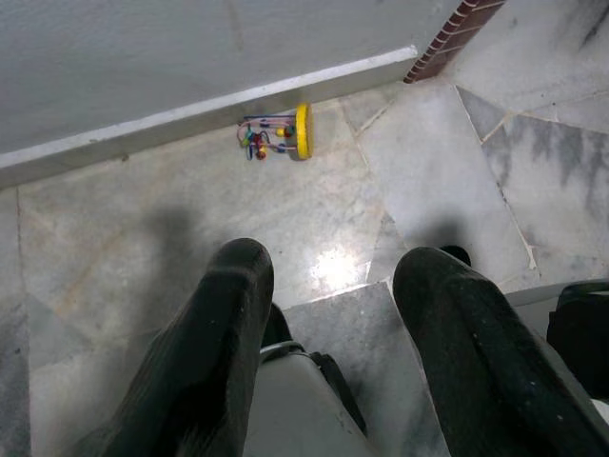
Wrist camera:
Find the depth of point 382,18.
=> 48.1 cm.
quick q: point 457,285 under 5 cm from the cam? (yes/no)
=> No.
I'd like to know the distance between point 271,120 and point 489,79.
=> 39.9 cm.
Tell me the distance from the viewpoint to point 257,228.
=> 64.7 cm.
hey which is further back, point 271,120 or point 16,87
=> Point 271,120.
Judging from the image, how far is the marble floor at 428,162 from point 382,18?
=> 27.0 cm.
